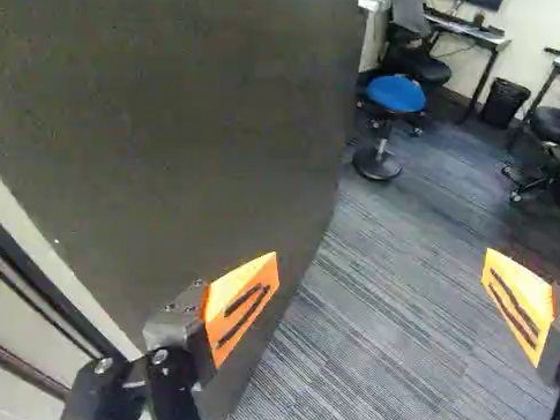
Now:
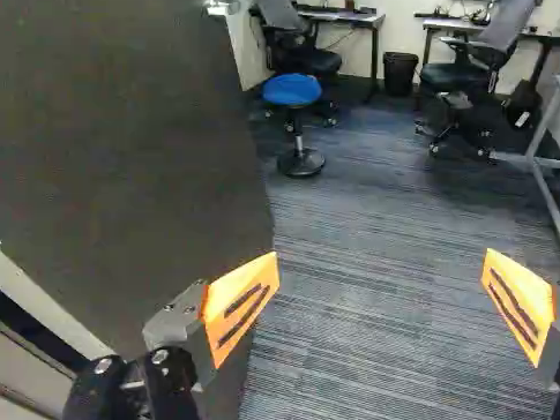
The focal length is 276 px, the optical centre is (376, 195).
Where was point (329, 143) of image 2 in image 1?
[409, 154]
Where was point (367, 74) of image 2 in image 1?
[469, 94]
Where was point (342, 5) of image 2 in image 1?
[470, 18]
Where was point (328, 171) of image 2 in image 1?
[399, 183]
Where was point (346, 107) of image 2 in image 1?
[437, 122]
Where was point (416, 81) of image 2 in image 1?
[518, 117]
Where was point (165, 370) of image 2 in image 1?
on the gripper
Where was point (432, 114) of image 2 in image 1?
[525, 159]
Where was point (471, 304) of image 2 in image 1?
[506, 398]
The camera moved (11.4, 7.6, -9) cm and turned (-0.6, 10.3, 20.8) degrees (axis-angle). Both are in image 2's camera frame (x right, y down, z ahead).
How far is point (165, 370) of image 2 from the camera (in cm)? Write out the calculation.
In image 1: it moves with the camera, so can't triangulate
Estimated depth ≈ 9.9 cm
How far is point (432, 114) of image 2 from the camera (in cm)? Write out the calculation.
In image 1: (525, 159)
Lens distortion: small
With the camera's turn undone = (525, 159) rotated by (0.6, -10.3, -20.8) degrees = (446, 120)
Parallax in x = 446 - 432 = 14 px
Pixels from centre = 446 - 376 = 70 px
Depth = (focal length · move right - pixels from centre · move ahead) / parallax = (276 · 11.4 - 70 · (-9)) / 14 = (3146.4 - (-630)) / 14 = 3776.4 / 14 = 269.7 cm
